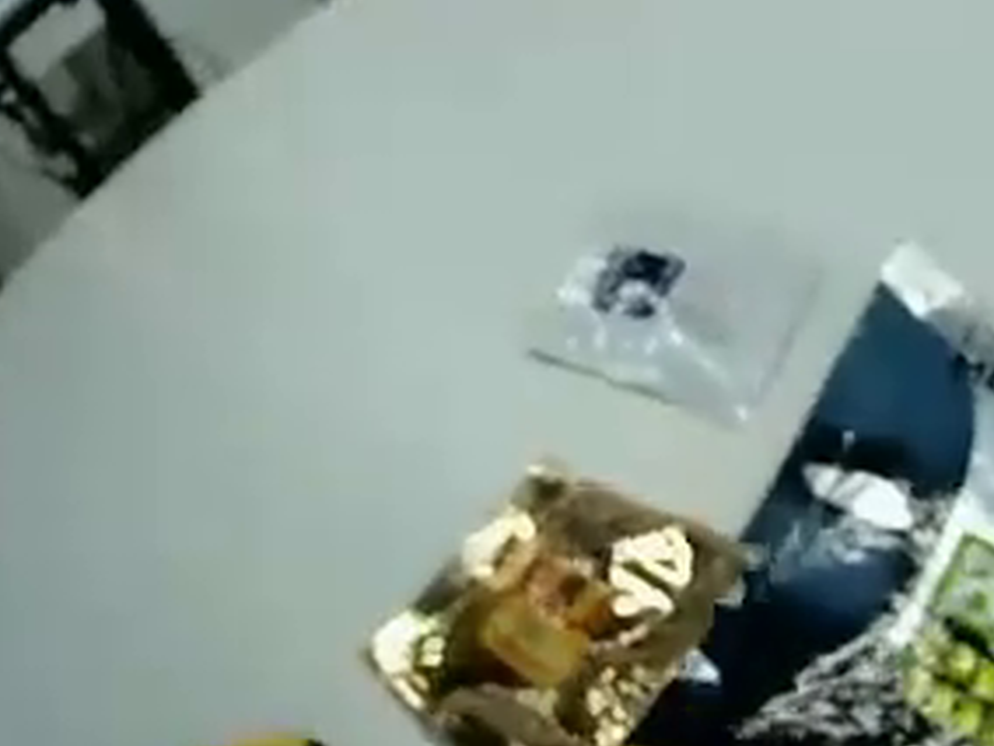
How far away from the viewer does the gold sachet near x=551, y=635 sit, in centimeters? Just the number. 14.3
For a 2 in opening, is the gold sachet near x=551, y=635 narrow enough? No
